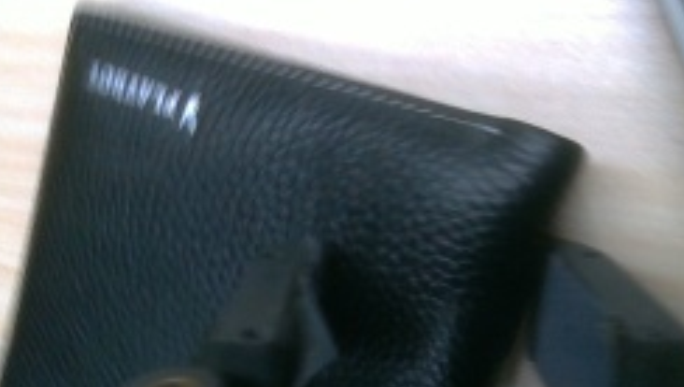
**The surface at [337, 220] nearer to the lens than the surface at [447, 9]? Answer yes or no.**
Yes.

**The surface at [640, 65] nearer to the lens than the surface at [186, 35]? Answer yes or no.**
Yes.

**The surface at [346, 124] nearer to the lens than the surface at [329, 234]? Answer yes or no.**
No.

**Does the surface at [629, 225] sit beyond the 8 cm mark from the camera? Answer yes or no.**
Yes.

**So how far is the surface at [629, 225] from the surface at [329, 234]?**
5.4 cm.

